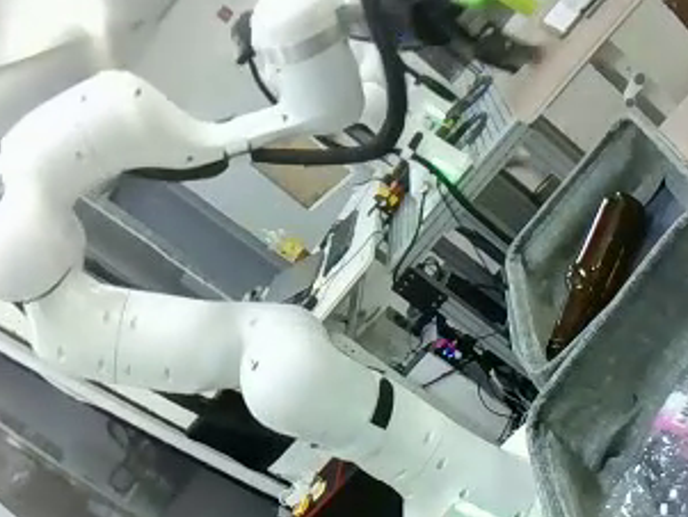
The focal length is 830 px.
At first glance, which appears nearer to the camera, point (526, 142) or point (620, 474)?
point (620, 474)

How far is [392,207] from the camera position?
2653 millimetres

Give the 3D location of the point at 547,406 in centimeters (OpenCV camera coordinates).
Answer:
(15.4, 11.1, 61.2)

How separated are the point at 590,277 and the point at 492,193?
160.1cm

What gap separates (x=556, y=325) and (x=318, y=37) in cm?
39.8

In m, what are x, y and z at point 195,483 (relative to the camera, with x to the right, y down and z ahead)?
(-0.878, 1.288, 4.656)

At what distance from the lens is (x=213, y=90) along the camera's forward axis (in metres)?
5.02

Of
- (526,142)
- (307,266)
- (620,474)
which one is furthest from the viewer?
(307,266)

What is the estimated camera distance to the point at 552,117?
7.887ft

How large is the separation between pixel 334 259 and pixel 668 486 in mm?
2191

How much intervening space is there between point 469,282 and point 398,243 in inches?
12.77

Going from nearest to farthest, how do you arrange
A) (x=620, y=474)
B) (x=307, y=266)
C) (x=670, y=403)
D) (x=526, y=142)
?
(x=670, y=403), (x=620, y=474), (x=526, y=142), (x=307, y=266)

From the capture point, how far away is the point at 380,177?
2958mm

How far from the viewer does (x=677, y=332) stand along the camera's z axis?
0.59 meters

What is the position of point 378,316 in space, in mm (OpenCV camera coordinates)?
(104, 178, 2541)

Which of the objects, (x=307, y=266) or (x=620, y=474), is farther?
(x=307, y=266)

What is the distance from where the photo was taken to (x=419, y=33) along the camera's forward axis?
0.83 m

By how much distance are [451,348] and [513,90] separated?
0.83 metres

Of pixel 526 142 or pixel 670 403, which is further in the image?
pixel 526 142

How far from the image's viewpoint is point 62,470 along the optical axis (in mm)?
4316

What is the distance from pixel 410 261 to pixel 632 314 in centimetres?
173.6

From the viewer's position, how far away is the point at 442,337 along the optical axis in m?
2.60

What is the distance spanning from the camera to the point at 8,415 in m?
4.28
